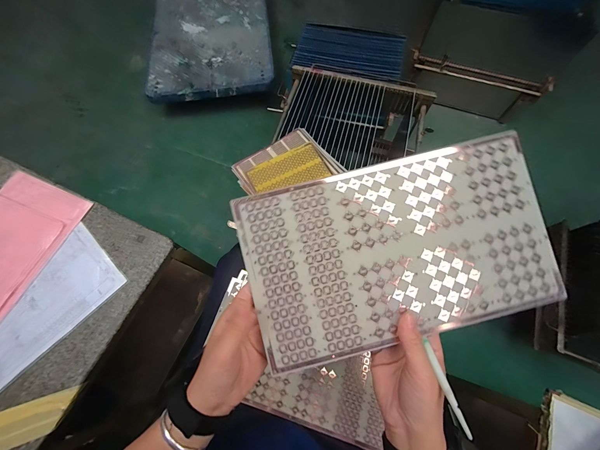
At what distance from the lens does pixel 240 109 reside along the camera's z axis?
4.026 ft

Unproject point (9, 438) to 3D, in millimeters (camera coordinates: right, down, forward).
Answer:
(-444, 326, 392)

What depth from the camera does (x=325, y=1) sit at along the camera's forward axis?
1.60 metres

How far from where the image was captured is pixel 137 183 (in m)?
1.17

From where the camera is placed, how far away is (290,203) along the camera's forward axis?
0.895 ft

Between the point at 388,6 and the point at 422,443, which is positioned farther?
the point at 388,6

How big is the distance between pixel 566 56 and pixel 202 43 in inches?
59.72

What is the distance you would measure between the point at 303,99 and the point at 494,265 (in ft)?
2.00

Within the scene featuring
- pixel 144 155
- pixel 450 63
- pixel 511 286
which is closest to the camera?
pixel 511 286

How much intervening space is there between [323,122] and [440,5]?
80.5cm

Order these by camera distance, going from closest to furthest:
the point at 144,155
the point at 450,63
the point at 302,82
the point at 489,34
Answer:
1. the point at 302,82
2. the point at 489,34
3. the point at 450,63
4. the point at 144,155

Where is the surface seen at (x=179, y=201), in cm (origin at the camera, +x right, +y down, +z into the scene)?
(-59.2, -11.7, 125.9)

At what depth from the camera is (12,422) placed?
400mm

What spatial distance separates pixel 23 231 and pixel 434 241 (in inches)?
29.32

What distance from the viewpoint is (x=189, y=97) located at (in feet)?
3.80

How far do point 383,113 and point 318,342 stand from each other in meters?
0.95

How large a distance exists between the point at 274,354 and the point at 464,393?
0.70 meters

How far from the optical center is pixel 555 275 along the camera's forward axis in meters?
0.27

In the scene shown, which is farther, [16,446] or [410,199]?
[16,446]

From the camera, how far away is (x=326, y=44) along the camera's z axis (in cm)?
99.8

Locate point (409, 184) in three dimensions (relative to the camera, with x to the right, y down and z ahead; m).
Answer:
(0.117, -0.044, 0.275)

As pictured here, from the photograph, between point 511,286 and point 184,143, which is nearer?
point 511,286

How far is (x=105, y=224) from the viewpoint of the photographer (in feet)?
1.72
